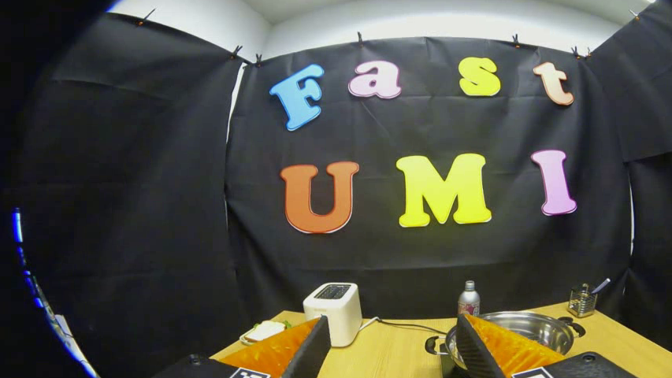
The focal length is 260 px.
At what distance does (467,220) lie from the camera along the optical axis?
84.7cm

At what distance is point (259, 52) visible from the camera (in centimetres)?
139.1

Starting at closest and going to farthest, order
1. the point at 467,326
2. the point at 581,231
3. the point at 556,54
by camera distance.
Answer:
the point at 467,326
the point at 581,231
the point at 556,54

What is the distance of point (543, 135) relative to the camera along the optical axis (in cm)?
81.2

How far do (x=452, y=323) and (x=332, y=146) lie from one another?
2.869ft

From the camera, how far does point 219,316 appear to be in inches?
33.79

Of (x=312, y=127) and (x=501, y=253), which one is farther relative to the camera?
(x=312, y=127)

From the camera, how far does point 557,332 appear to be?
11.00 inches

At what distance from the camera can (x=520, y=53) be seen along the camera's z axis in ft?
3.066

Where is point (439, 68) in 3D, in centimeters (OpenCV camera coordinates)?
(45.3, -68.2, 101.6)

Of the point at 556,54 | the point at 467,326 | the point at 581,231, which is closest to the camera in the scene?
the point at 467,326

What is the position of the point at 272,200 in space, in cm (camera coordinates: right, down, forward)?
(-26.9, 5.0, 104.5)

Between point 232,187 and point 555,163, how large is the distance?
1.425 metres

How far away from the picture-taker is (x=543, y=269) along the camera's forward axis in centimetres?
67.8

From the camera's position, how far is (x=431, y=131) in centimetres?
96.7

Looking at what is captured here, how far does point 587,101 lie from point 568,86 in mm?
141

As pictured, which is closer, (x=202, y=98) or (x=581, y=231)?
(x=581, y=231)

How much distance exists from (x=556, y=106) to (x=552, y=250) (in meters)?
0.794

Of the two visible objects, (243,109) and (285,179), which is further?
(243,109)

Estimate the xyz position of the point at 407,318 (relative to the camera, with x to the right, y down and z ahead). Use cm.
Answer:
(25.0, 56.4, 81.8)

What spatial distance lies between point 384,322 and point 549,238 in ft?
2.421

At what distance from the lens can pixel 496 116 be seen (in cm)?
90.9

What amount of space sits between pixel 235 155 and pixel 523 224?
1292 mm
